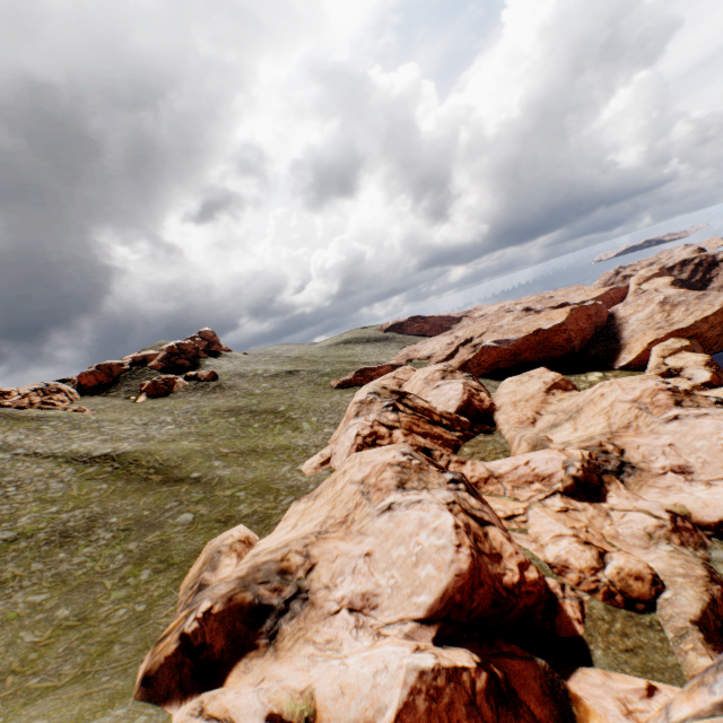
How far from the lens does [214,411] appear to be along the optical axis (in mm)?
55062

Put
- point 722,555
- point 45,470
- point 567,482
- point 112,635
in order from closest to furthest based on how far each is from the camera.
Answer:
point 112,635 < point 722,555 < point 567,482 < point 45,470

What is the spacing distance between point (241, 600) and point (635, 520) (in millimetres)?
25134

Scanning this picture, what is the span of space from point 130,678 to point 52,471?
26.4 m

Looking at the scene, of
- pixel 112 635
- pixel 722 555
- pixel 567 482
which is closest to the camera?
pixel 112 635

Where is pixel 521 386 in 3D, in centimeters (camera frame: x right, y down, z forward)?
(2250, 358, 5088)

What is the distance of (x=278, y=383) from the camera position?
6869 cm

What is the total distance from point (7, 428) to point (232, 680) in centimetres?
4587

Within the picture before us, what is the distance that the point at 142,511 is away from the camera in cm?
2925

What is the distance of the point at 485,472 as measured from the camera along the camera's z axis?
32062 mm

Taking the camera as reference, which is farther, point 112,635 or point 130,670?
point 112,635

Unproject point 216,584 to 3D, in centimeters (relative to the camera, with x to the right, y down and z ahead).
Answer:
(-761, 1170, 1895)

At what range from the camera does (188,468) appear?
35.9 m

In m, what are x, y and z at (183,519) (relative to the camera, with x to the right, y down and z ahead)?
(-14.00, 12.40, 28.44)

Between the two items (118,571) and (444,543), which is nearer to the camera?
(444,543)

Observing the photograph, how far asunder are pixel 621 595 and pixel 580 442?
15751 mm

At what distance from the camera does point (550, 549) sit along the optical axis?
904 inches

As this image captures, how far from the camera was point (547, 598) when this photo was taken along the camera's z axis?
760 inches

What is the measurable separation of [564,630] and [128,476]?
118 feet

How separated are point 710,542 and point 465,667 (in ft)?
67.0

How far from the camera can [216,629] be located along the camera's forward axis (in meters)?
16.4

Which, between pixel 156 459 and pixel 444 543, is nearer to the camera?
pixel 444 543

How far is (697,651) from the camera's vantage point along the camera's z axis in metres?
16.1
